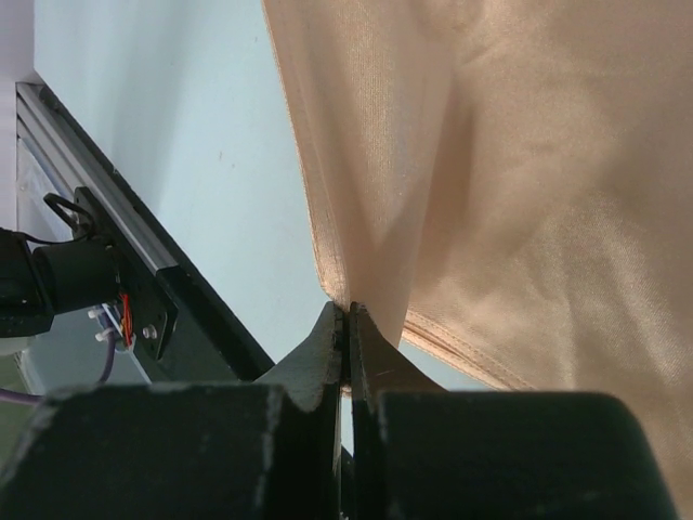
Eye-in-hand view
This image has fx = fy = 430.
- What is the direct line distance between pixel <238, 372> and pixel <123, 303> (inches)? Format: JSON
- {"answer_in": 6.3}
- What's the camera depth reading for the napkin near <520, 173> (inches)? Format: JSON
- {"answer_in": 6.6}
